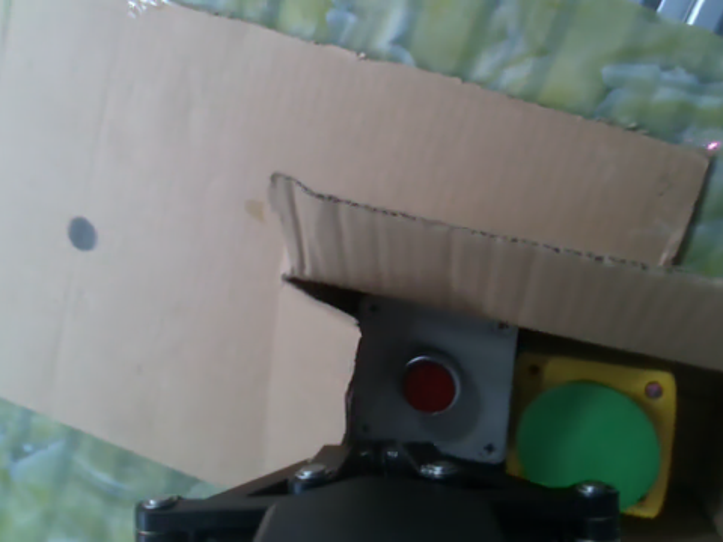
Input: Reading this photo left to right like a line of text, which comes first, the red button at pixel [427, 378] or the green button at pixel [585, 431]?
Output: the red button
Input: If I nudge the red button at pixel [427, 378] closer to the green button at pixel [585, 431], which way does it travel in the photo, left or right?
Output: right
